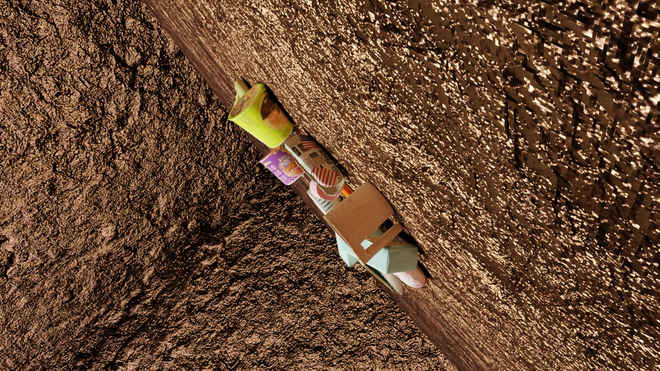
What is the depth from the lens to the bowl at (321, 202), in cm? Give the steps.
Edge pixels: (308, 190), (327, 212)
Actual span parallel to the image plane: about 9.0 cm
Span in the image = sqrt((327 - 308)^2 + (212 - 190)^2) = 29 px
Focal length: about 470 px
Depth = focal length * actual span / span in the image = 470 * 9.0 / 29 = 145.9 cm
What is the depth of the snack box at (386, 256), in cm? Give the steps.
Edge pixels: (336, 242), (418, 259)
Actual span parallel to the image plane: about 17.1 cm
Span in the image = sqrt((418 - 336)^2 + (259 - 242)^2) = 84 px
Depth = focal length * actual span / span in the image = 470 * 17.1 / 84 = 95.7 cm
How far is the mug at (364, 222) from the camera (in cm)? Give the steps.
Edge pixels: (345, 198), (386, 245)
Actual span parallel to the image plane: about 11.5 cm
Span in the image = sqrt((386 - 345)^2 + (245 - 198)^2) = 62 px
Depth = focal length * actual span / span in the image = 470 * 11.5 / 62 = 87.2 cm
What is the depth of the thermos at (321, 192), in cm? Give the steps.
Edge pixels: (309, 183), (338, 197)
Actual span parallel to the image plane: about 8.4 cm
Span in the image = sqrt((338 - 309)^2 + (197 - 183)^2) = 32 px
Depth = focal length * actual span / span in the image = 470 * 8.4 / 32 = 123.4 cm
